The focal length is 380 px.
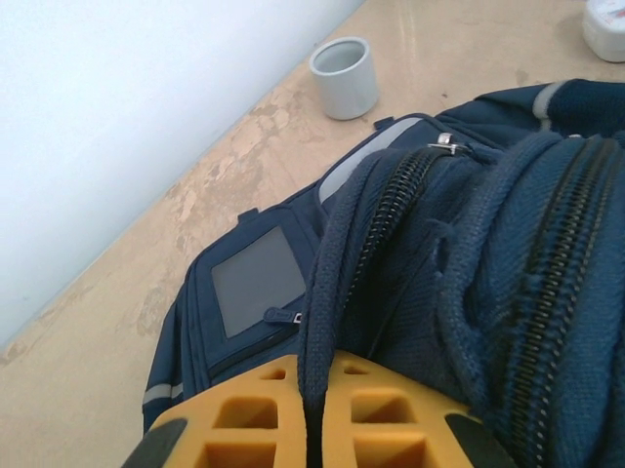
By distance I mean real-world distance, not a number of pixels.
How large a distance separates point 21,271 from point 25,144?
161mm

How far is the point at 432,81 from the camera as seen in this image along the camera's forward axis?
493 millimetres

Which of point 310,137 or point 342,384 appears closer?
point 342,384

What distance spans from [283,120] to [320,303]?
0.496 meters

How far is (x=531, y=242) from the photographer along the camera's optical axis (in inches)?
2.90

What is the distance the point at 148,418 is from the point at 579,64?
22.45 inches

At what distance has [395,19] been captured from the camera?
0.605 meters

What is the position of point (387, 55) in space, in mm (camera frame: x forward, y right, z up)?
(556, 114, 261)

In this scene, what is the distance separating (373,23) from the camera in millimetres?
617

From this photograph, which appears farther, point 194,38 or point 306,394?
point 194,38

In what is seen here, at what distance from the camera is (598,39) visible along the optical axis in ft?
1.381

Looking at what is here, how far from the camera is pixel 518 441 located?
64mm

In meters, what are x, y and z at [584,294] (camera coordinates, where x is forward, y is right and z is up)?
(0.066, 0.048, -0.011)

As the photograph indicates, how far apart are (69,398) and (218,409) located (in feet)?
1.390

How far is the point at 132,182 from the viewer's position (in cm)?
51.7

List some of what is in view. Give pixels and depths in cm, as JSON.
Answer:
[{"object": "long zip", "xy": [391, 209], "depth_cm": 9.7}]

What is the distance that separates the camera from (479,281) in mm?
76
